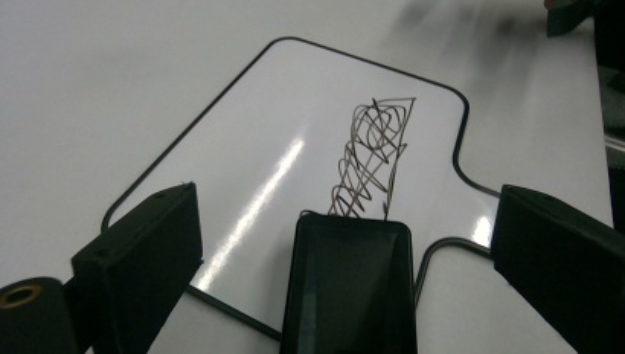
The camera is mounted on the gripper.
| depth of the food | Not in frame. |
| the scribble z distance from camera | 211 mm. |
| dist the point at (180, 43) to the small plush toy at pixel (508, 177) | Small plush toy not visible. |
